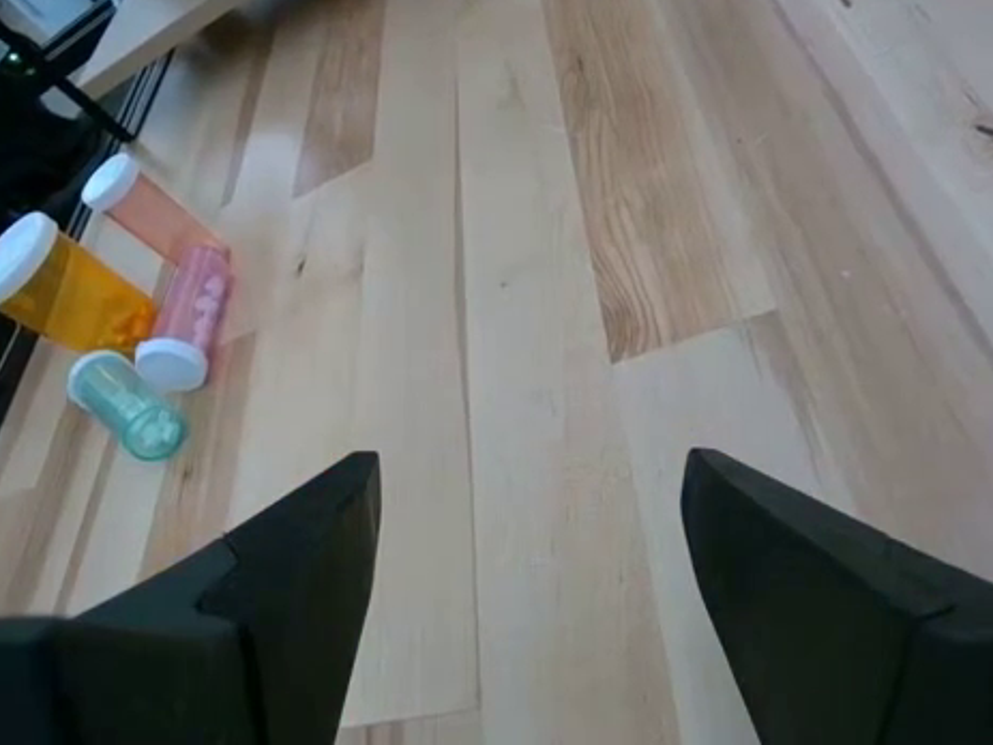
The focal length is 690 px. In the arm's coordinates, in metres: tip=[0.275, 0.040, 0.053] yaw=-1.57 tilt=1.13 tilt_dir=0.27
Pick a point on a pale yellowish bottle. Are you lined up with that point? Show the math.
Pale yellowish bottle: at (43, 282)
Going straight down, the gripper lands at: (653, 606)
Error right in the picture ~ -0.206 m
Error up in the picture ~ 0.146 m
Picture right, in the arm's axes = (cos(yaw), sin(yaw)) = (cos(-1.57), sin(-1.57)) = (0.001, -1.000)
Picture up, in the arm's axes = (-sin(yaw), cos(yaw)) = (1.000, 0.001)
Move = error right * picture right + error up * picture up = -0.206 * (0.001, -1.000) + 0.146 * (1.000, 0.001) = (0.146, 0.206) m
Target = tip + move = (0.275, 0.040) + (0.146, 0.206) = (0.421, 0.246) m
Length of the move = sqrt(0.146**2 + 0.206**2) = 0.252 m
Lined up (within 0.02 m)? 0.252 >= 0.02, so no
